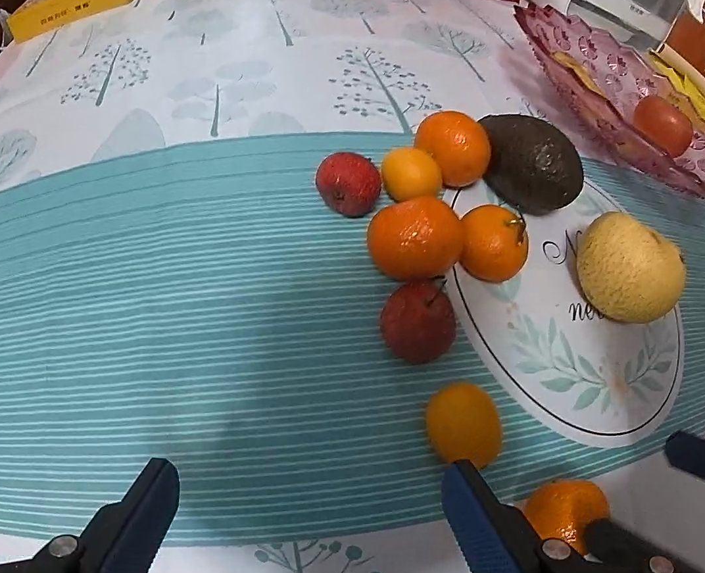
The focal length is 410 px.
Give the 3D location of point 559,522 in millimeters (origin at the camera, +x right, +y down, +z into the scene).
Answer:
(86, 87, 125)

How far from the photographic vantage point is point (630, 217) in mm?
183

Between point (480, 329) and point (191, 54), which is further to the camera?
point (191, 54)

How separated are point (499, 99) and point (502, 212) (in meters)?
0.18

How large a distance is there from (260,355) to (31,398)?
12.1cm

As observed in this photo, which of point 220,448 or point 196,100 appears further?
point 196,100

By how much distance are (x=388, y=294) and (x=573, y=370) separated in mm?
110

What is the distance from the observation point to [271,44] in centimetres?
31.0

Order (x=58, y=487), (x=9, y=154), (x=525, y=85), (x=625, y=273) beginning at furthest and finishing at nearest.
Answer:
(x=525, y=85)
(x=9, y=154)
(x=625, y=273)
(x=58, y=487)

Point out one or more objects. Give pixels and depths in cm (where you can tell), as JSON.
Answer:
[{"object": "dark avocado", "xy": [532, 163], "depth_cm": 20.6}, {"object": "tomato", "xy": [663, 124]}, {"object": "teal runner", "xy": [77, 341], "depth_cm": 16.5}, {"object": "loose orange", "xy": [464, 423], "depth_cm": 14.5}, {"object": "yellow pear", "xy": [630, 268], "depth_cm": 17.4}, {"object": "yellow box", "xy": [70, 4]}]

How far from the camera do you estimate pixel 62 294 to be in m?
0.18

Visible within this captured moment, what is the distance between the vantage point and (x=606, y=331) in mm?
210

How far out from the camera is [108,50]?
0.995 feet

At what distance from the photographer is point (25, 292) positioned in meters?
0.17

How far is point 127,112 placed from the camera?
0.822 ft

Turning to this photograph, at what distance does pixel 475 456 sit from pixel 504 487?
3.7 centimetres

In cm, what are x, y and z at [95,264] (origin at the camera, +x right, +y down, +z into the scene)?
(-13.7, -1.7, 18.7)

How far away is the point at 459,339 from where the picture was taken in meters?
0.19
